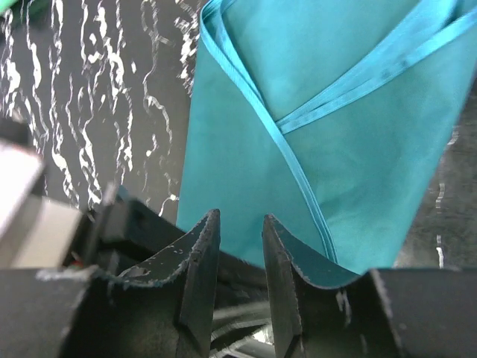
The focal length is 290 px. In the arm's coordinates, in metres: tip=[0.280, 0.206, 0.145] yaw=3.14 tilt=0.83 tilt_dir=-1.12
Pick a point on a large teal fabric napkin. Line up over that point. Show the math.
Large teal fabric napkin: at (329, 102)
Going straight down, the gripper lands at: (301, 184)
Error right in the picture ≈ 0.023 m
Error up in the picture ≈ 0.071 m
Picture right, in the arm's axes = (cos(yaw), sin(yaw)) = (cos(3.14), sin(3.14)) = (-1.000, 0.002)
Picture up, in the arm's axes = (-sin(yaw), cos(yaw)) = (-0.002, -1.000)
Move = error right × picture right + error up × picture up = 0.023 × (-1.000, 0.002) + 0.071 × (-0.002, -1.000) = (-0.023, -0.071) m
Target = tip + move = (0.280, 0.206) + (-0.023, -0.071) = (0.257, 0.135) m
Length of the move = √((-0.023)² + (-0.071)²) = 0.075 m
Lined up before the move (within 0.02 m)? 0.075 ≥ 0.02, so no
